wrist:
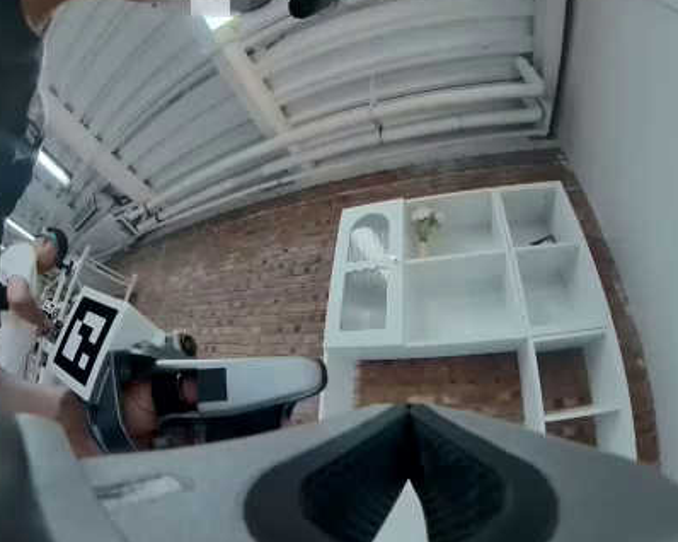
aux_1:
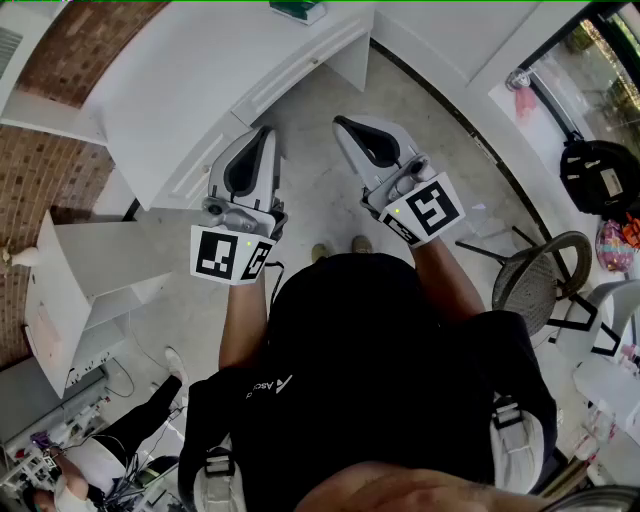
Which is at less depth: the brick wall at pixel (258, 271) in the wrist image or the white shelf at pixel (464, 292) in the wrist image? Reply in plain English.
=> The white shelf.
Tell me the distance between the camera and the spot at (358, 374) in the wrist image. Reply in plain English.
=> The spot at (358, 374) in the wrist image sits about 1.21 m away.
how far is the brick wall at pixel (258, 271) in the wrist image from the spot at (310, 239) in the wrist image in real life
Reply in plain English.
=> I'd say 0.45 m.
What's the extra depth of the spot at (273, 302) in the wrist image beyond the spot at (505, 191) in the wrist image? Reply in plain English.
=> About 0.73 m.
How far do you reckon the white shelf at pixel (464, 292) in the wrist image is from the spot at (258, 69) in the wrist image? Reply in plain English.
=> It's about 2.08 m.
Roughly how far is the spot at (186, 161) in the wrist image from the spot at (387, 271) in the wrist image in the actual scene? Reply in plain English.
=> 2.63 m
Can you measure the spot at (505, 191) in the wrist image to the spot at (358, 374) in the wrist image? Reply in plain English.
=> approx 1.11 m
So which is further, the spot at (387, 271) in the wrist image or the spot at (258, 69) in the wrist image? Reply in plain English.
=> It would be the spot at (258, 69) in the wrist image.
